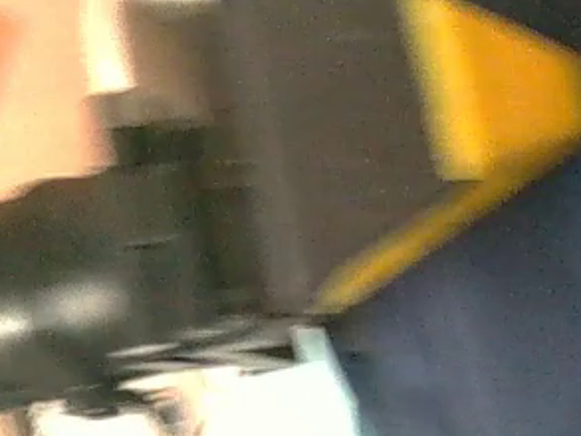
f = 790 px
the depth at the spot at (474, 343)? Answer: 0.171 metres
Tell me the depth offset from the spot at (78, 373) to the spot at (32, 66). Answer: 0.376 metres
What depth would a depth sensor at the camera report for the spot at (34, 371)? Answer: 0.190 metres
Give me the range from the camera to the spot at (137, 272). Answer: 0.156 metres
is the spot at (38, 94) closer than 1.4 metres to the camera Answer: yes
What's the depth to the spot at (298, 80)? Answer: 0.140 metres
